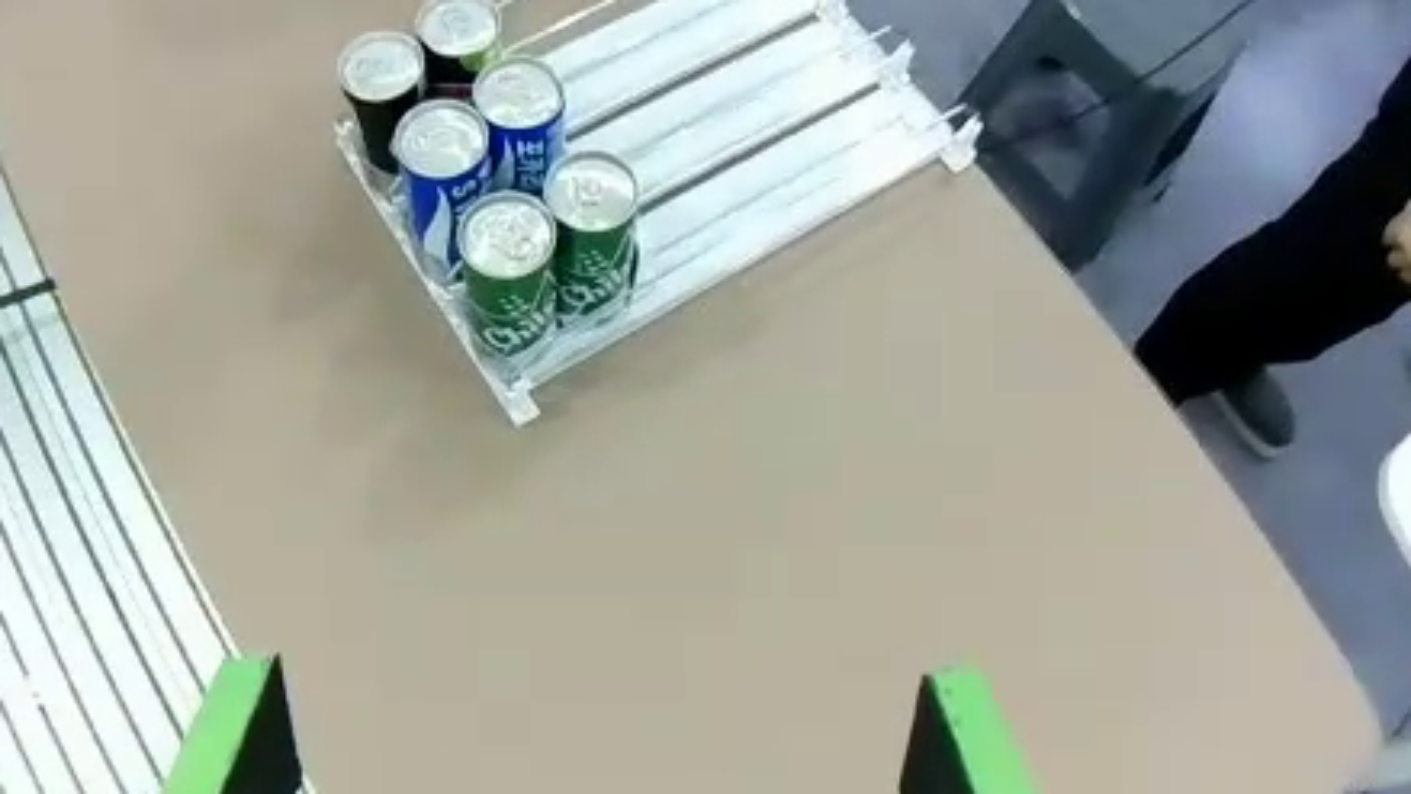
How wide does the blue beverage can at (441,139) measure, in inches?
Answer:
1.8 inches
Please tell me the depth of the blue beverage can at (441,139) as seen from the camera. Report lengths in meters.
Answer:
0.625 meters
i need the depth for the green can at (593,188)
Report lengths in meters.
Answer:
0.617 meters
